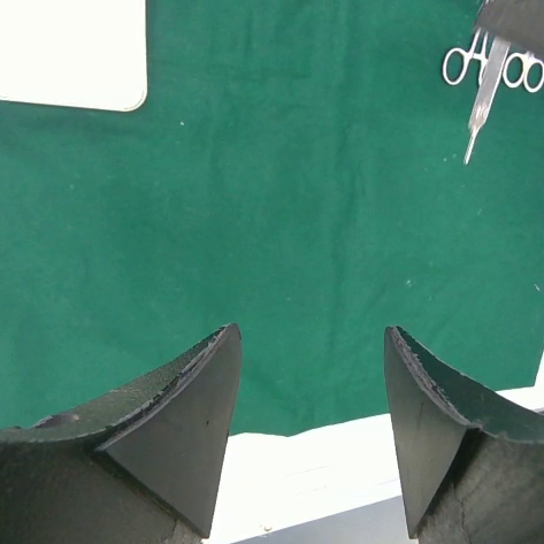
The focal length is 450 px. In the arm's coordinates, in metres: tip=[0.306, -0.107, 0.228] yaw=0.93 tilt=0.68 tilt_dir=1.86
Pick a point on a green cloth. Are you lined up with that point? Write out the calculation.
Green cloth: at (286, 192)
Spot straight below the gripper: (198, 212)
Offset right in the picture ≈ 0.067 m
Offset up in the picture ≈ 0.010 m
Picture right, in the arm's axes = (cos(yaw), sin(yaw)) = (cos(0.93), sin(0.93)) = (0.598, 0.802)
Picture up, in the arm's axes = (-sin(yaw), cos(yaw)) = (-0.802, 0.598)
Move = offset right × picture right + offset up × picture up = 0.067 × (0.598, 0.802) + 0.010 × (-0.802, 0.598) = (0.032, 0.060) m
Target = tip + move = (0.306, -0.107) + (0.032, 0.060) = (0.338, -0.047) m
Distance to move = √(0.032² + 0.060²) = 0.068 m
Lined up (within 0.02 m)? 0.068 ≥ 0.02, so no
